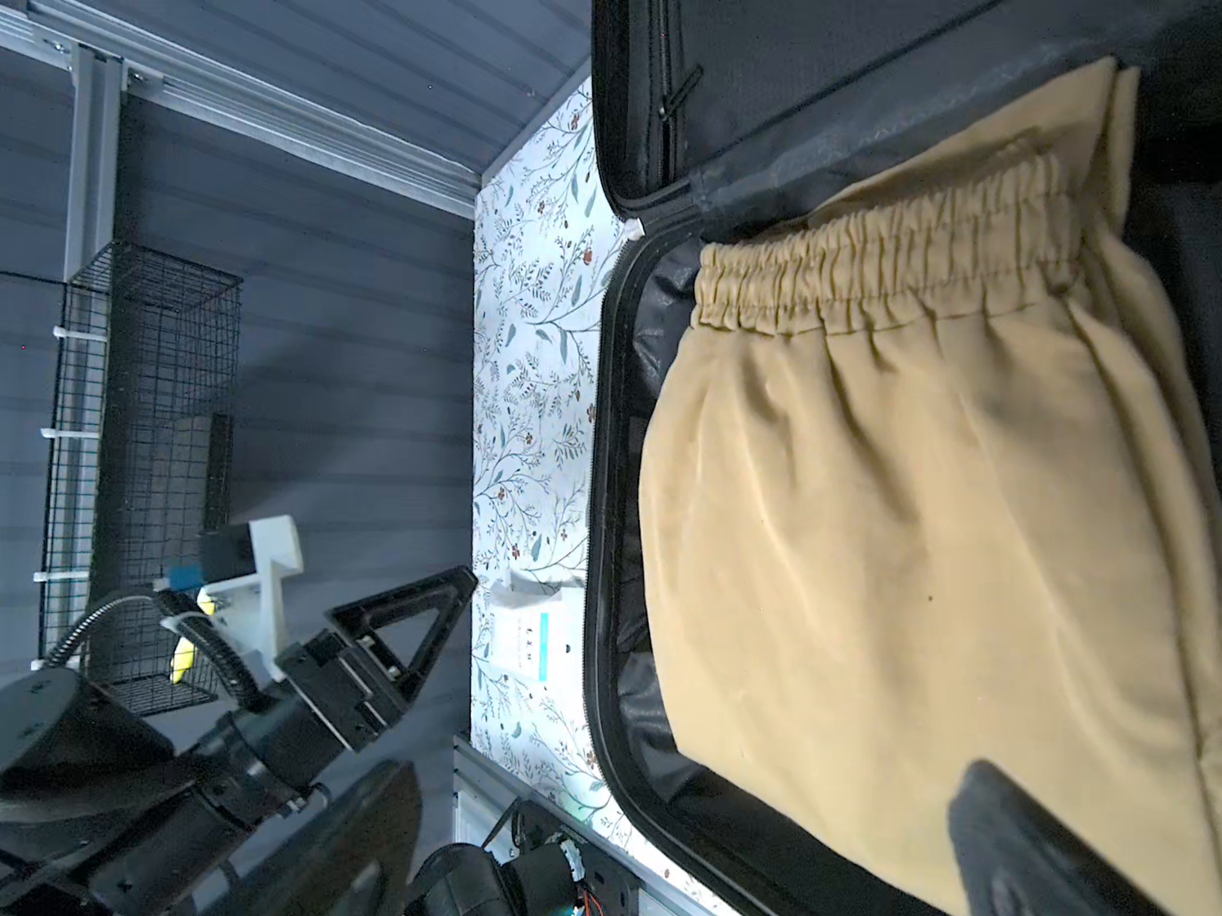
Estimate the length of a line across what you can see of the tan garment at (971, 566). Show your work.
Actual size ≈ 23.4 cm
Edge pixels: (652, 629), (1220, 517)
Size in the image = √((1220 − 652)² + (629 − 517)²) = 579 px
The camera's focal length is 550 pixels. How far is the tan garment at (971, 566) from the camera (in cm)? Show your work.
Depth = focal length × actual size / size in the image = 550 × 23.4 / 579 = 22.2 cm
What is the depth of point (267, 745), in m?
0.290
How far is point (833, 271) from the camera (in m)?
0.215
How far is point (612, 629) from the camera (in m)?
0.348
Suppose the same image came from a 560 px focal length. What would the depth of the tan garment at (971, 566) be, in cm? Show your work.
Depth = focal length × actual size / size in the image = 560 × 23.4 / 579 = 22.6 cm
